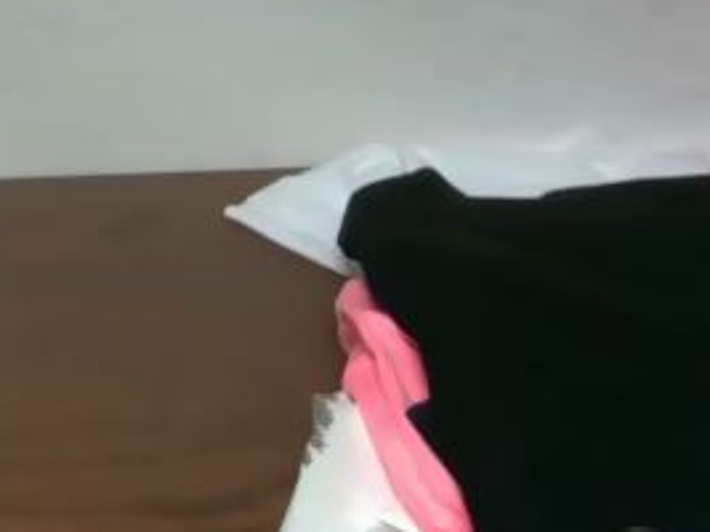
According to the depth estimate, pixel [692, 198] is 53.6 cm from the camera.
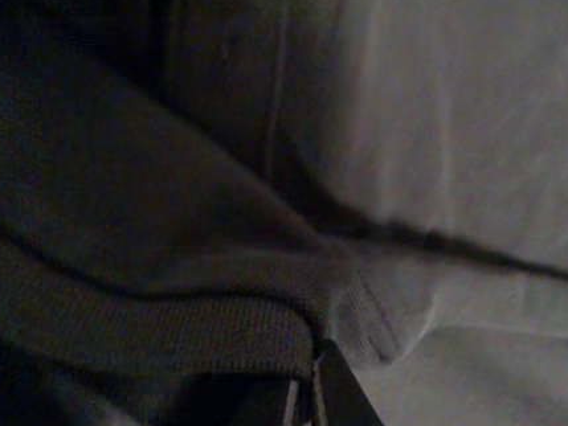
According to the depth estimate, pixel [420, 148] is 15.7 cm from the camera.
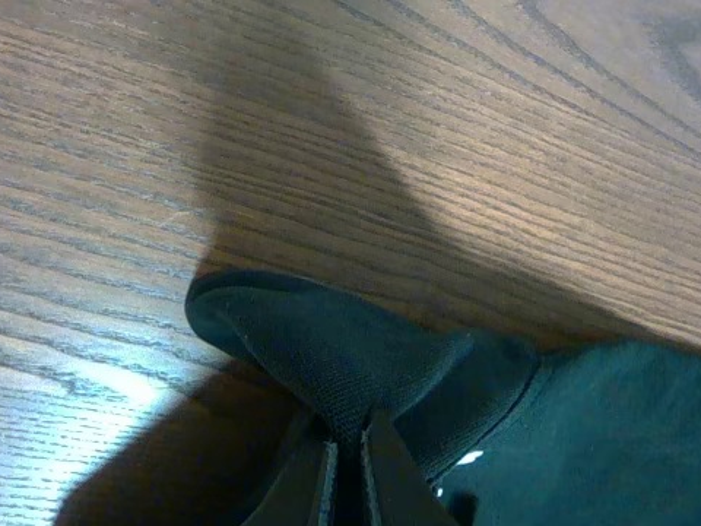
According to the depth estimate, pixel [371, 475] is 6.5 cm from the camera.
